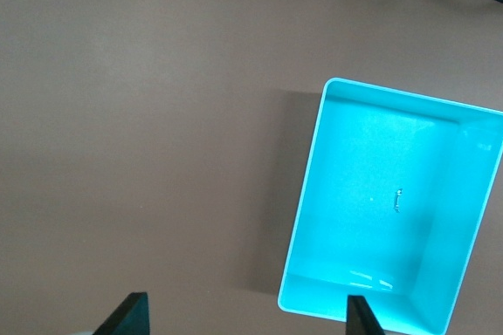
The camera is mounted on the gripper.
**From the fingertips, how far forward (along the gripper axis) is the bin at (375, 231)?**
The approach depth from the fingertips to the bin at (375, 231) is about 38 centimeters.

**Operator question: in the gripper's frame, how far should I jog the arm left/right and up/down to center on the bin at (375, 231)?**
The in-plane displacement from the gripper axis to the bin at (375, 231) amounts to 18 centimeters to the right and 7 centimeters down.

